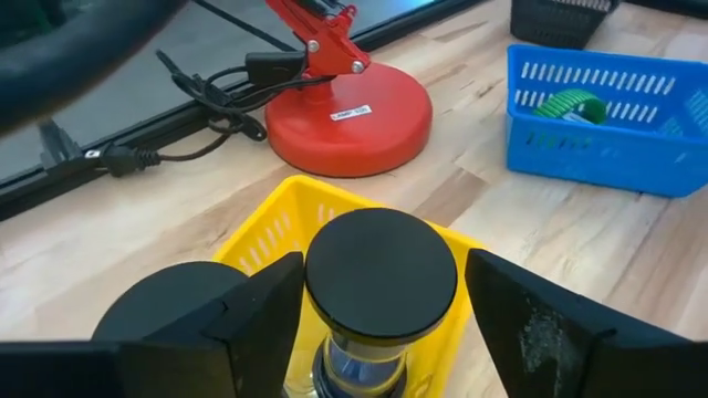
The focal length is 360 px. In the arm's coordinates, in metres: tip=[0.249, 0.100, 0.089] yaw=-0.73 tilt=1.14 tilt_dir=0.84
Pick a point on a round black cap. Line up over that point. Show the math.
Round black cap: pixel (379, 263)
Where the gripper would land: (389, 264)
Offset right in the image: about -0.003 m
Offset up in the image: about -0.010 m
Image right, in the arm's axes = (cos(yaw), sin(yaw)) = (cos(-0.73), sin(-0.73)) = (0.745, -0.667)
Image up, in the arm's axes = (-sin(yaw), cos(yaw)) = (0.667, 0.745)
Move = offset right * image right + offset up * image up = -0.003 * (0.745, -0.667) + (-0.010) * (0.667, 0.745) = (-0.009, -0.005) m
New position = tip + move = (0.249, 0.100) + (-0.009, -0.005) = (0.240, 0.095) m
Distance to move = sqrt((-0.009)^2 + (-0.005)^2) = 0.010 m
Lined up before the move (within 0.02 m)? 0.010 < 0.02, so yes
